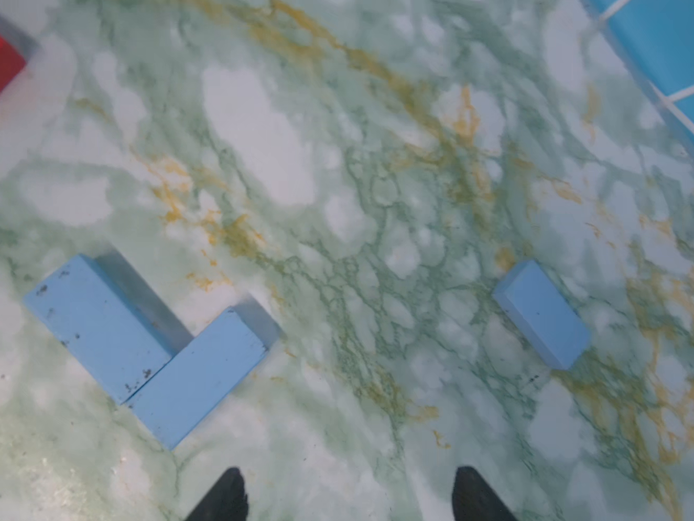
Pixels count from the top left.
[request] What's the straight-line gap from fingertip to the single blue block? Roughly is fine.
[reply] approx 7 inches
